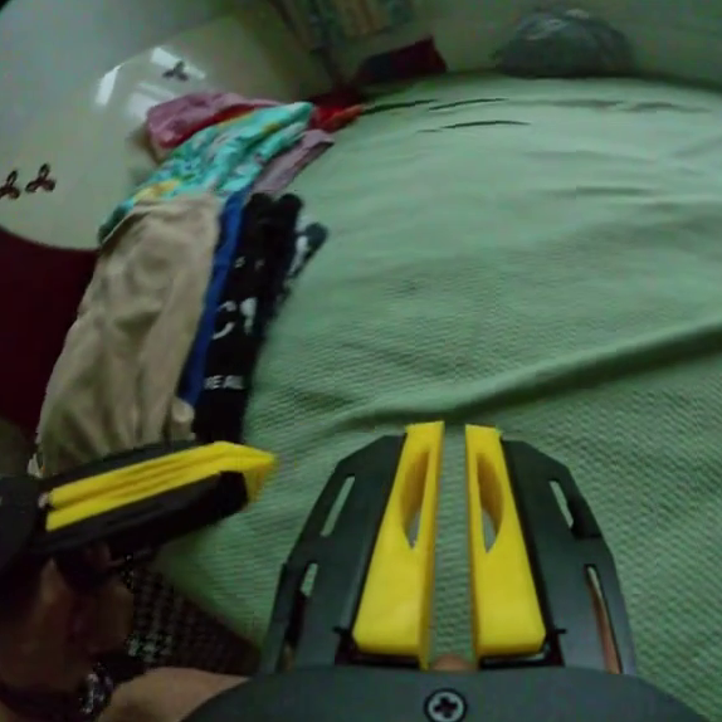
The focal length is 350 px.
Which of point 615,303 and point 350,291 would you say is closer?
point 615,303

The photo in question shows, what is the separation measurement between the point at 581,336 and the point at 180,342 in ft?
1.300

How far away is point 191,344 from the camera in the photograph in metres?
0.384

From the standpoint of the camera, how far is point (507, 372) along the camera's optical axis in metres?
0.274

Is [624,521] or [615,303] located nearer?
[624,521]

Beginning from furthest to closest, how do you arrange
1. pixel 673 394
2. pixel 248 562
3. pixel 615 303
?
pixel 248 562 > pixel 615 303 > pixel 673 394

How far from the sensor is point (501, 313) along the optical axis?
12.72 inches

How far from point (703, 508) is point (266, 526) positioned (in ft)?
1.269

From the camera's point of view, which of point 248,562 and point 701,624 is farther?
point 248,562

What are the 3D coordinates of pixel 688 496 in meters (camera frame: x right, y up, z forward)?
(0.226, -0.085, 0.158)

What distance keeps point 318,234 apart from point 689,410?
530 mm

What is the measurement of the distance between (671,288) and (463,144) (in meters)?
0.518

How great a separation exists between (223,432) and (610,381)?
37.8 cm

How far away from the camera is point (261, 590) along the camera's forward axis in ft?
0.976

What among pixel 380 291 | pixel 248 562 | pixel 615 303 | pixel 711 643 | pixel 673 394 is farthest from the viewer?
pixel 380 291

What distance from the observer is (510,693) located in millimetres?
33

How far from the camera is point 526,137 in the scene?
0.560 metres

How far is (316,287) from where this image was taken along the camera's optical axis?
0.476m

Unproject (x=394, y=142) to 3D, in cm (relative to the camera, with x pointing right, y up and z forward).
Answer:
(4.8, 51.6, 77.1)

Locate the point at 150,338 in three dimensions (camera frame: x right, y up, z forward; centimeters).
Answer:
(-21.7, 3.1, 34.3)

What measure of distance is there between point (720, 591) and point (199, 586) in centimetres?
50.9

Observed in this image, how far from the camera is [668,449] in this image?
18.4 centimetres

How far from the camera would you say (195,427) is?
0.363m
